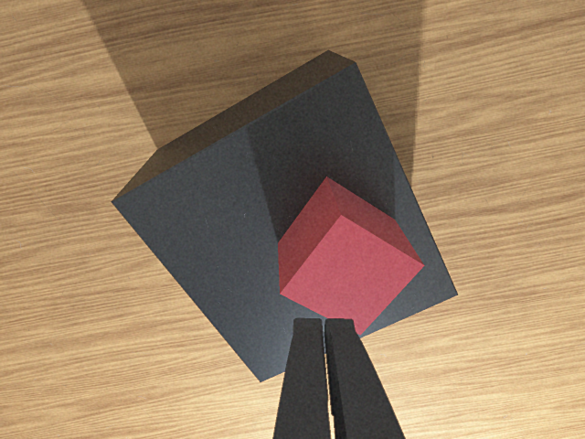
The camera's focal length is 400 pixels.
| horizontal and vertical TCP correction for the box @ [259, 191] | left: 25 millimetres; up: 18 millimetres |
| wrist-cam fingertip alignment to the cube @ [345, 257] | right: 10 millimetres; up: 8 millimetres |
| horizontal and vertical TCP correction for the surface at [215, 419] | left: 81 millimetres; down: 238 millimetres |
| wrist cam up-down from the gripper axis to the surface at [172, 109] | up: 38 millimetres |
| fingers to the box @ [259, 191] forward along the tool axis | 68 millimetres |
